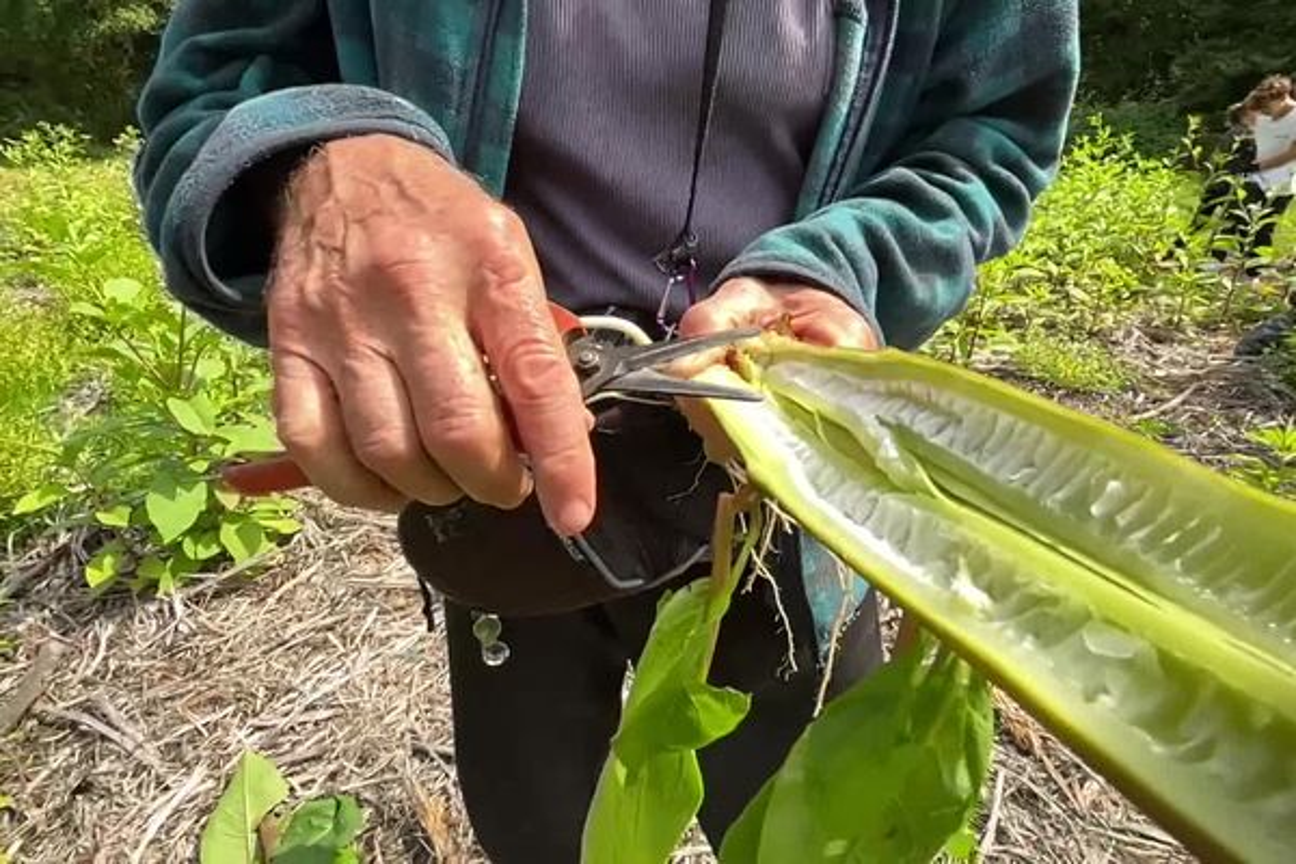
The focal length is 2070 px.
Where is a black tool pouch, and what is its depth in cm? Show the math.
Position in the image: (621, 532)
Edges: (426, 584), (724, 476)
Size in the image = √((724 − 426)² + (584 − 476)²) = 317 px
Actual size ≈ 13.5 cm
Depth = focal length × actual size / size in the image = 2070 × 13.5 / 317 = 88.2 cm
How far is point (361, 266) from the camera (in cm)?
64.7
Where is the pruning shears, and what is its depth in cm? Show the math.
Position in the image: (588, 368)
Edges: (221, 476), (757, 329)
Size in the image = √((757 − 221)² + (476 − 329)²) = 556 px
Actual size ≈ 18.2 cm
Depth = focal length × actual size / size in the image = 2070 × 18.2 / 556 = 67.8 cm
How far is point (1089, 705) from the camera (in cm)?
50.6
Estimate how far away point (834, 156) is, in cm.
86.6
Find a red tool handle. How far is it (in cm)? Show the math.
Position in the image: (294, 476)
Edges: (234, 489), (575, 316)
Size in the image = √((575 − 234)² + (489 − 316)²) = 382 px
Actual size ≈ 13.3 cm
Depth = focal length × actual size / size in the image = 2070 × 13.3 / 382 = 72.1 cm
